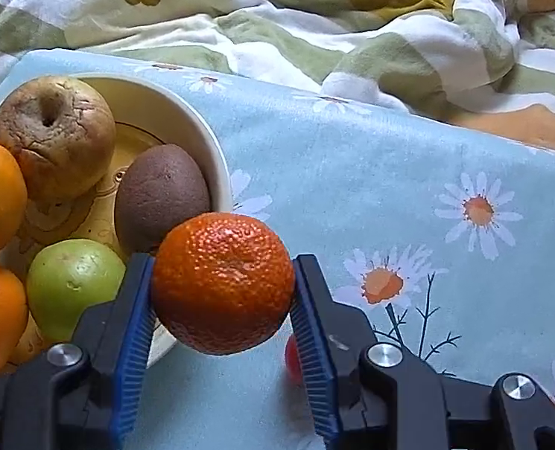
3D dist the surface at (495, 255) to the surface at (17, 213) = 0.246 meters
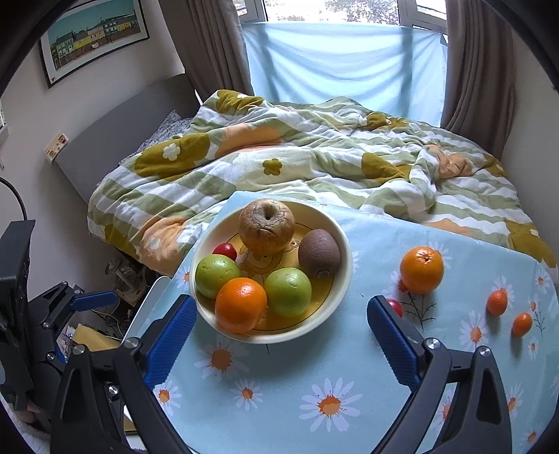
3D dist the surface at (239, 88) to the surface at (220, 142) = 0.760 meters
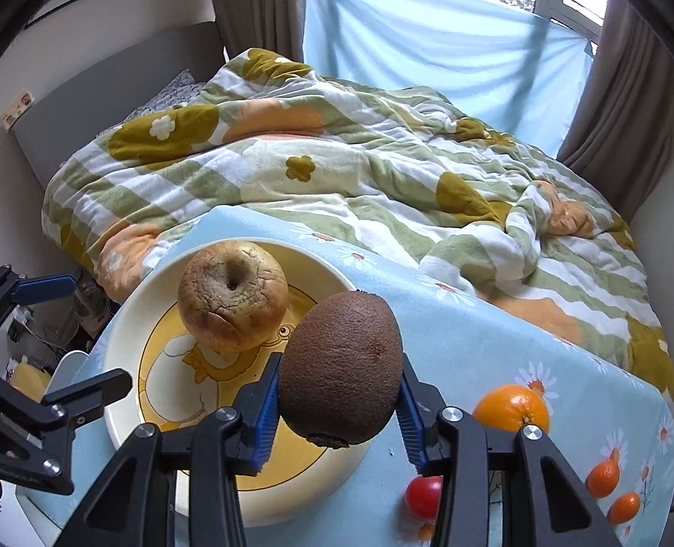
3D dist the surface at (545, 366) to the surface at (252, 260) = 0.252 meters
